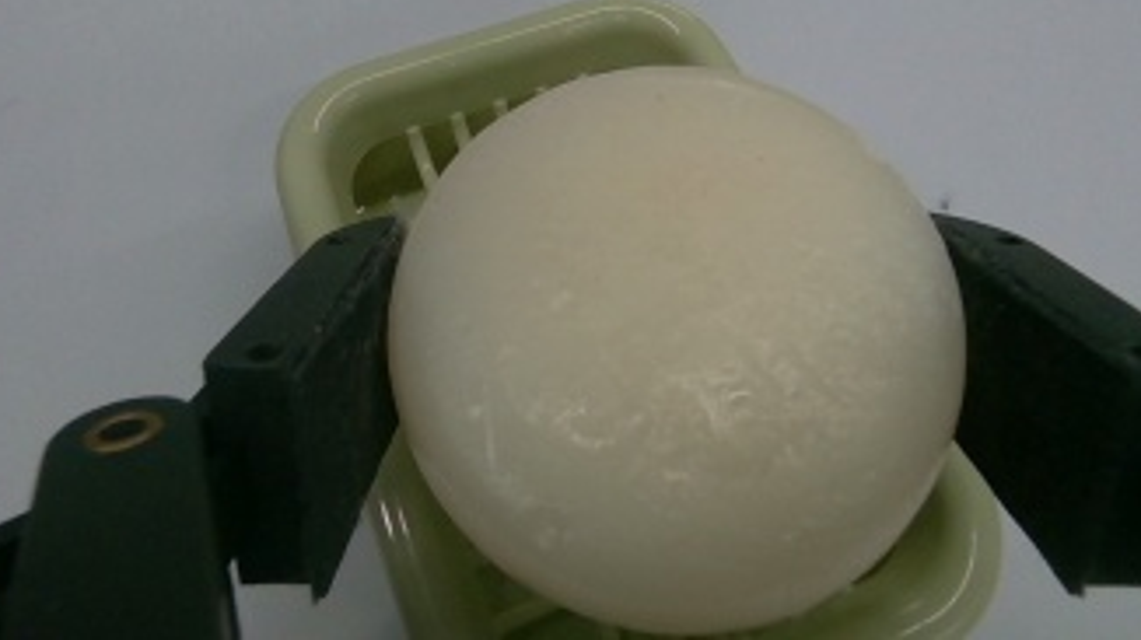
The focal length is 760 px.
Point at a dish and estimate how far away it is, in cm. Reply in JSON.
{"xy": [369, 134], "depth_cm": 14.1}
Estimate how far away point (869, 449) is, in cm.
7.0
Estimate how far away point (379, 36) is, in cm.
18.0
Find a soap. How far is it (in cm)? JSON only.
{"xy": [673, 347], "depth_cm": 7.1}
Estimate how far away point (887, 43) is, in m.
0.187
